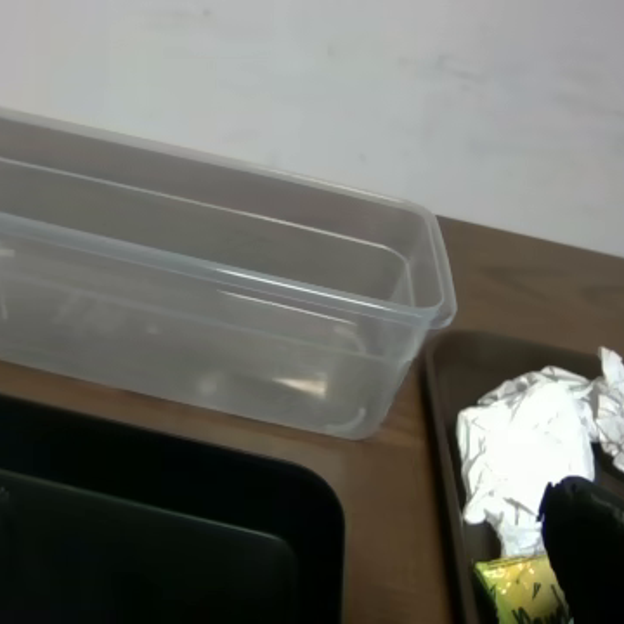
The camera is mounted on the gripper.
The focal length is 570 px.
**In the camera image, which side of the tissues, left or right, is the one nearer the gripper?**
Left.

**In normalised coordinates running from -1 at the right edge to +1 at the left edge, is the tissues's horizontal coordinate negative or positive?**
Negative.

